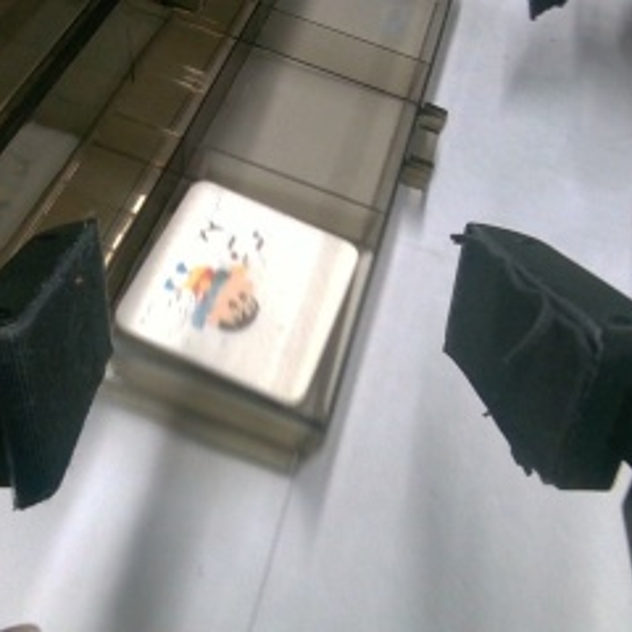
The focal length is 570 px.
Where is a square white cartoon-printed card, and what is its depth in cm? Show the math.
Position in the image: (233, 301)
Edges: (153, 252), (330, 328)
Size in pixels = sqrt((330 - 153)^2 + (328 - 252)^2) = 193 px
True size: about 5.8 cm
Depth = focal length * true size / size in pixels = 570 * 5.8 / 193 = 17.1 cm
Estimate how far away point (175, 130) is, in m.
0.202
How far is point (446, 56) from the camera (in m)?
0.238
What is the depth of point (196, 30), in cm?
22.7
